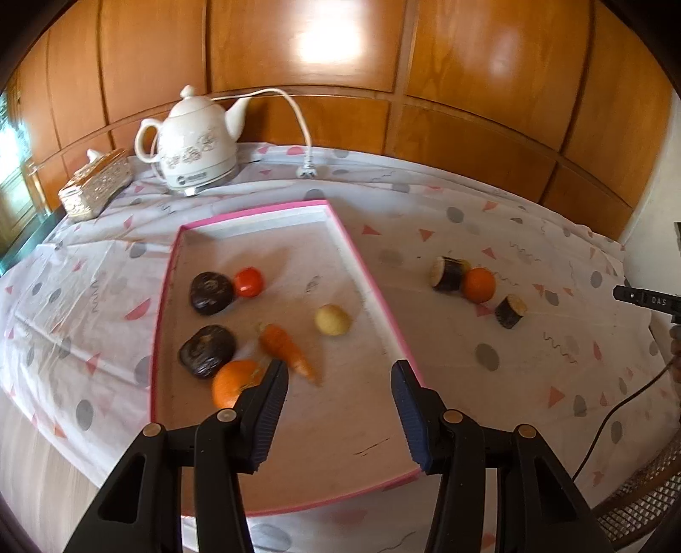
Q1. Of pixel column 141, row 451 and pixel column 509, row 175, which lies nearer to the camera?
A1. pixel column 141, row 451

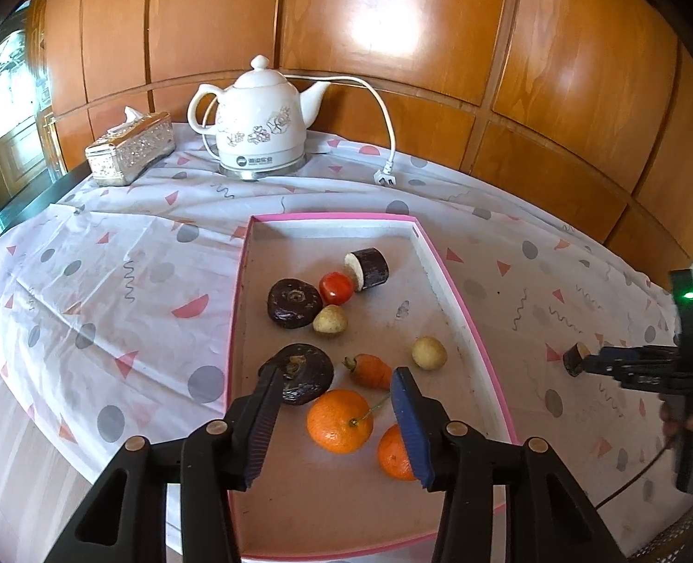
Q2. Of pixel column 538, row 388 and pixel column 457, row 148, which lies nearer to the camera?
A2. pixel column 538, row 388

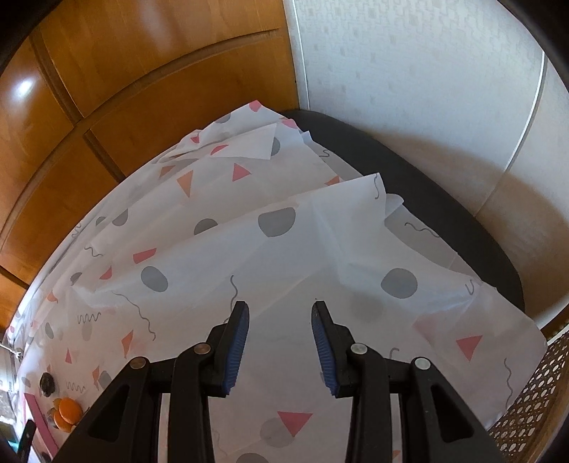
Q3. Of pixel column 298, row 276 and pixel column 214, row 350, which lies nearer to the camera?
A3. pixel column 214, row 350

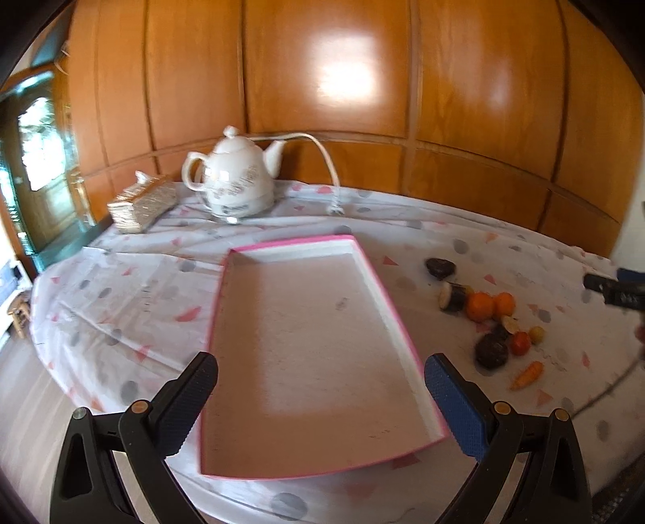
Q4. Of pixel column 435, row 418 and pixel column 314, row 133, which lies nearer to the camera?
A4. pixel column 435, row 418

